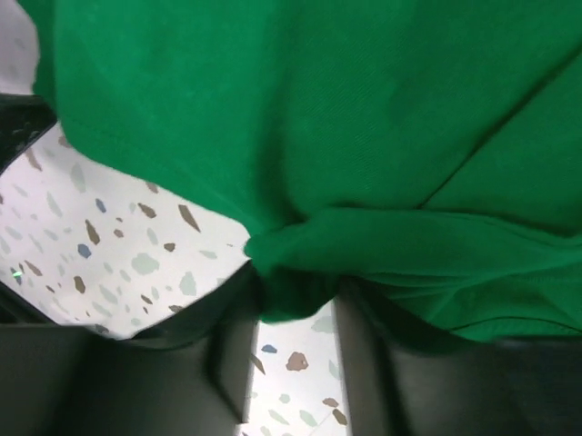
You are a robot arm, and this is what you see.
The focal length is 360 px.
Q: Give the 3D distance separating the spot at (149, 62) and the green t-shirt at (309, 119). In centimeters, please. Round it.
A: 5 cm
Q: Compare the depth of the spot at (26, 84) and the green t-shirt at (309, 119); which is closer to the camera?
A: the green t-shirt at (309, 119)
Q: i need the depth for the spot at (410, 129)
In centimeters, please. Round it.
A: 10 cm
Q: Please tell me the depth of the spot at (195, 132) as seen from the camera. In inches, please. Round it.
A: 4 in
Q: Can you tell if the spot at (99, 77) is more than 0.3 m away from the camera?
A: nope
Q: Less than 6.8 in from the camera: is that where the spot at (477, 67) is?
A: yep
